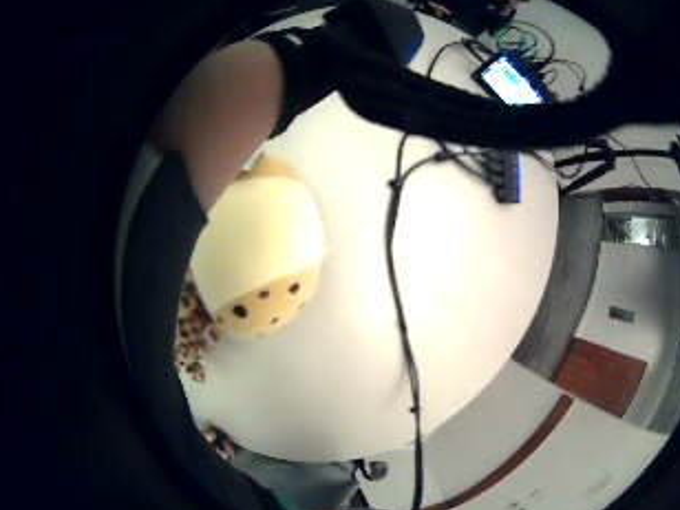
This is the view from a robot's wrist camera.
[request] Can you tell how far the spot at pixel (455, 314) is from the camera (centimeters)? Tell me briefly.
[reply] Around 17.3 centimetres.
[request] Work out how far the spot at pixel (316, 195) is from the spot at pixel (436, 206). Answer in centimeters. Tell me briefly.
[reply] Roughly 13.9 centimetres in a straight line.
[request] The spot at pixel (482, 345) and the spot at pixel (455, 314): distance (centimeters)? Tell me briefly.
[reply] Just about 8.3 centimetres.
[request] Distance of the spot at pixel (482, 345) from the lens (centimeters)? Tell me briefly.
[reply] Close to 16.6 centimetres.
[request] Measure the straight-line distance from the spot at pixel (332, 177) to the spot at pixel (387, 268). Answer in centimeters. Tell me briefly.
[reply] Straight line: 11.5 centimetres.
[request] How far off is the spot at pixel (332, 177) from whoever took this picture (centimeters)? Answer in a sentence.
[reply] It's about 17.3 centimetres away.
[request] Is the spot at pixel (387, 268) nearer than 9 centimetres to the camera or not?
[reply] No.
